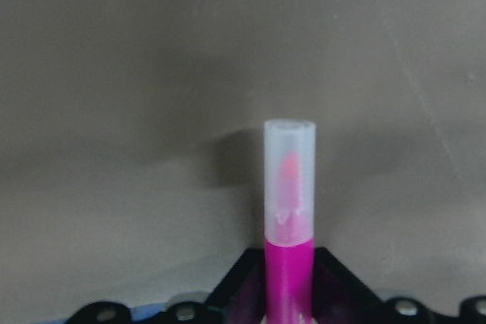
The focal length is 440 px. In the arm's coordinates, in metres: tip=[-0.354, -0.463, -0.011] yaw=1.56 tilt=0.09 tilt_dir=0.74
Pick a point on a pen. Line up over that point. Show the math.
Pen: pixel (286, 247)
Going straight down, the gripper lands at: (284, 268)
Error right in the picture ≈ -0.002 m
Error up in the picture ≈ 0.020 m
Picture right, in the arm's axes = (cos(yaw), sin(yaw)) = (cos(1.56), sin(1.56)) = (0.011, 1.000)
Picture up, in the arm's axes = (-sin(yaw), cos(yaw)) = (-1.000, 0.011)
Move = error right × picture right + error up × picture up = -0.002 × (0.011, 1.000) + 0.020 × (-1.000, 0.011) = (-0.020, -0.002) m
Goal = tip + move = (-0.354, -0.463) + (-0.020, -0.002) = (-0.374, -0.465) m
Length of the move = √((-0.020)² + (-0.002)²) = 0.02010 m
Already lined up (within 0.02 m)? 0.02010 ≥ 0.02, so no
